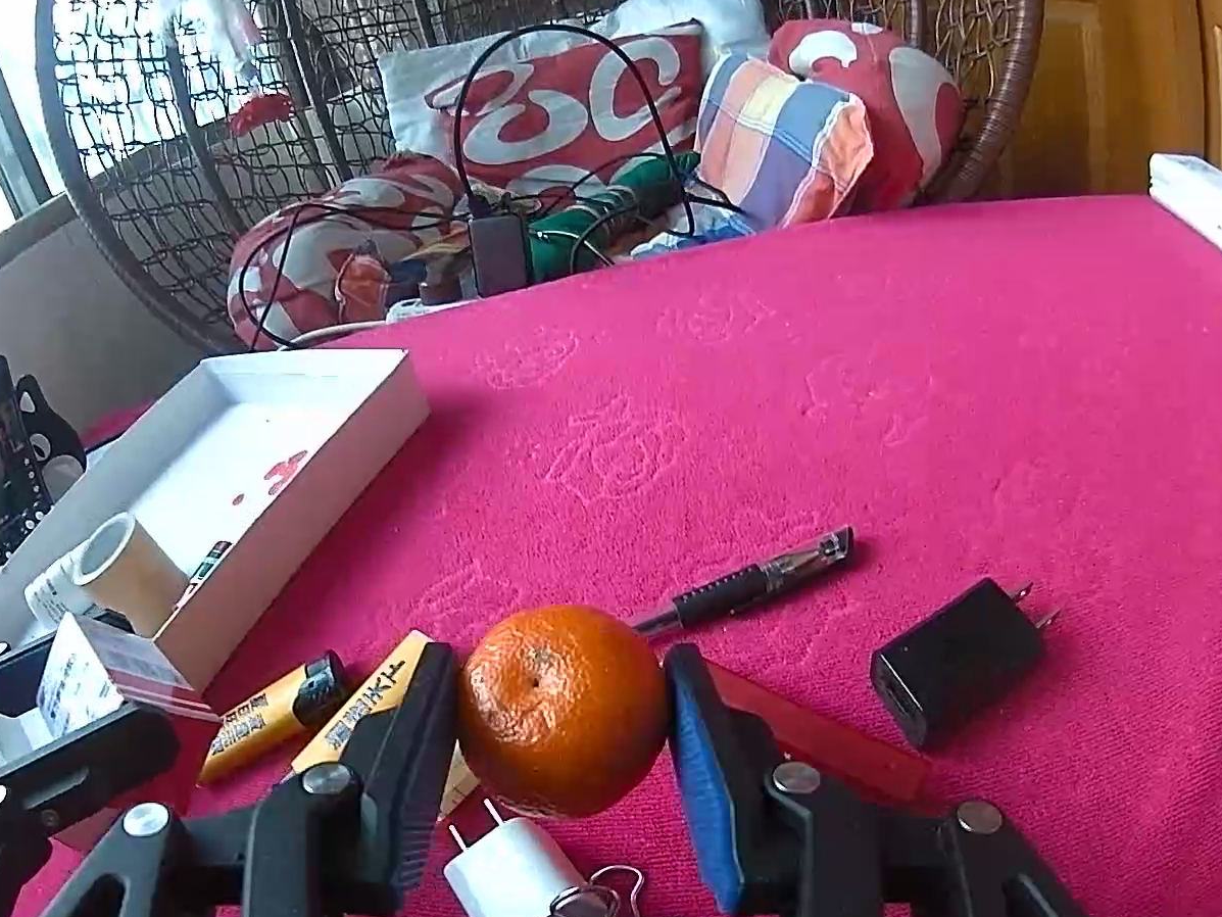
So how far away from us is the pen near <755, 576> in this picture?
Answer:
19.0 centimeters
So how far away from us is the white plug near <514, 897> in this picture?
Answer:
12.4 centimeters
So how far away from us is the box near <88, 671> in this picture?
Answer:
12.0 centimeters
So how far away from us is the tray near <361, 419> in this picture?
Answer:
29.9 centimeters
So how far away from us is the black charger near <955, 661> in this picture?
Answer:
13.5 centimeters
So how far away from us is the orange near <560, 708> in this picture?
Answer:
10.3 centimeters
